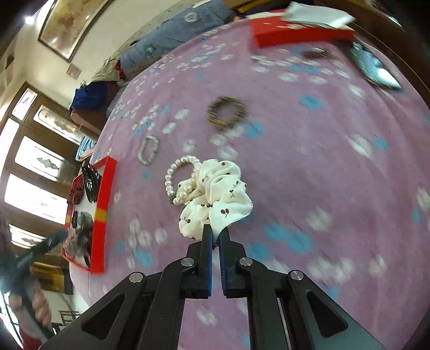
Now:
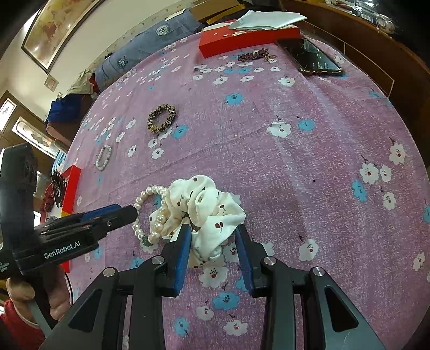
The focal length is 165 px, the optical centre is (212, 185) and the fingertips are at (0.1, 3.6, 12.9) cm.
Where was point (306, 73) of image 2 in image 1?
[372, 85]
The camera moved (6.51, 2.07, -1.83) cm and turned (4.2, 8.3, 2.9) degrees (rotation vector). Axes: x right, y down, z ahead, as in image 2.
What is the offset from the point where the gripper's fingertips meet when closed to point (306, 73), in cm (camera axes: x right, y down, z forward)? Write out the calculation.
Same point in image 1: (372, 85)
Lens distortion: too large to triangulate
Estimated depth ≈ 17.2 cm
Right of the camera ≈ 13.9 cm
Down from the camera ≈ -16.4 cm
Offset = (right, down, depth) - fingertips = (13.9, -16.4, 17.2) - (0.1, 3.6, 12.9) = (13.8, -20.0, 4.3) cm
Between the fingers? no
